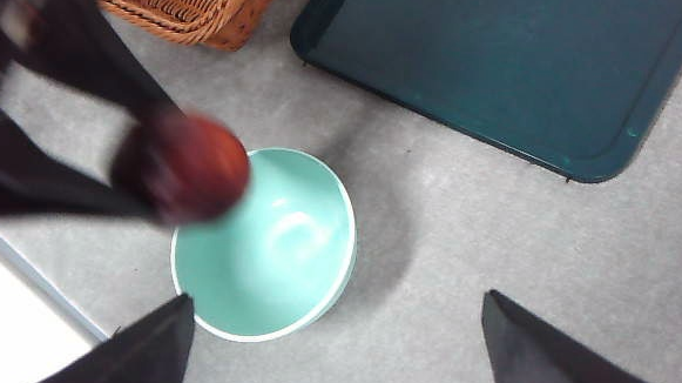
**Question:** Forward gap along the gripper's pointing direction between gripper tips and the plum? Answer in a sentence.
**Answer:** The remaining forward travel before the fingers are even with the plum is 9.4 cm.

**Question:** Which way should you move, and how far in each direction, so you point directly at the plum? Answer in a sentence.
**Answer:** Before approaching the plum, the arm must first move 5.8 cm left and 0.1 cm up.

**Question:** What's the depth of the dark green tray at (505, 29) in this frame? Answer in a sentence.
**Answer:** By my estimate, the dark green tray is 37.9 cm from the camera.

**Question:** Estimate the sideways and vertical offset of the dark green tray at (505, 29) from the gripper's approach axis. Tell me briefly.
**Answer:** Move the gripper 11.9 cm right and 3.6 cm up.

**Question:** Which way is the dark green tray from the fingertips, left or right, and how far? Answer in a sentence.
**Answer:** Measured sideways from the fingers, the position of the dark green tray is 11.9 cm right.

